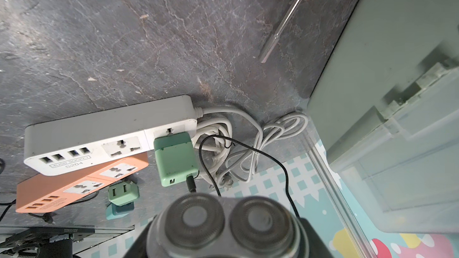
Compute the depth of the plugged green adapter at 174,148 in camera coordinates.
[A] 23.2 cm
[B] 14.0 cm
A
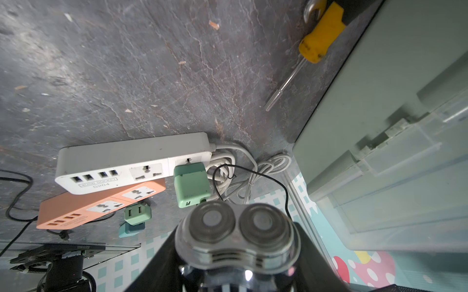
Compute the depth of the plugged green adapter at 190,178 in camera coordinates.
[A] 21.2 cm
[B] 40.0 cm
A
